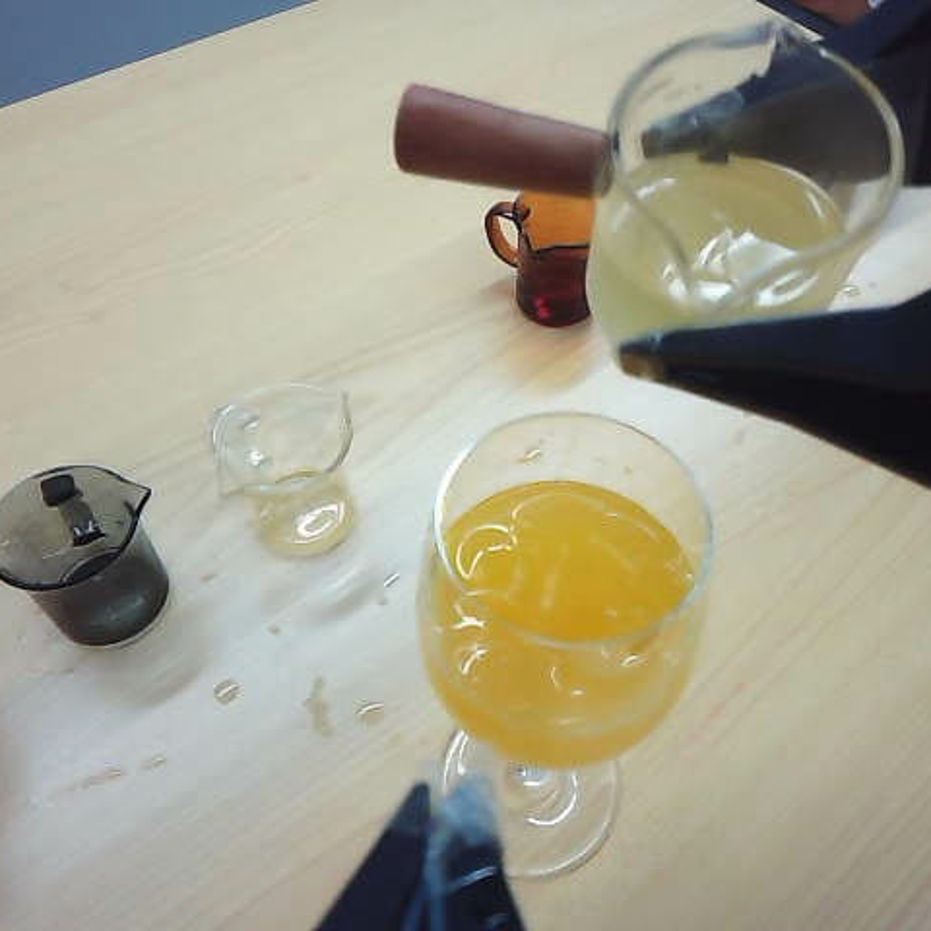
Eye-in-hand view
Comparing how far the cup at (282,441) and the reddish-brown handle at (454,136) are from the camera, the farther is the cup.
The object referred to as the reddish-brown handle at (454,136) is roughly 4.6 cm long.
The width across the cup at (282,441) works out to 6.1 cm.
The breadth of the reddish-brown handle at (454,136) is about 1.7 cm.
